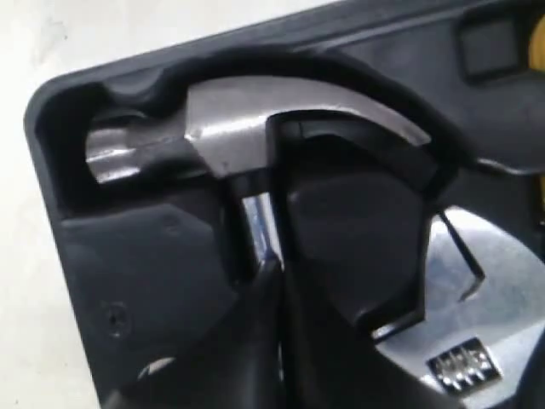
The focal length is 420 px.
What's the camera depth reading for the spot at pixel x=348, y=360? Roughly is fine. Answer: 3 inches
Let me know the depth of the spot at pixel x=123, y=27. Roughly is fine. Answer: 5 inches
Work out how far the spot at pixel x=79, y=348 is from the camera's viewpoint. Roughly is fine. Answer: 6 inches
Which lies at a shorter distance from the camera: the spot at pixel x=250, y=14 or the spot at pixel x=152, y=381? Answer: the spot at pixel x=152, y=381
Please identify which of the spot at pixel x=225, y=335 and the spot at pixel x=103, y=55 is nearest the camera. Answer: the spot at pixel x=225, y=335
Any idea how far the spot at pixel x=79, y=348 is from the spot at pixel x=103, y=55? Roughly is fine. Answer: 4 inches
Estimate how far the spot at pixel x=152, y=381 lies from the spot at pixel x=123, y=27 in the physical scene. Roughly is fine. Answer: 4 inches
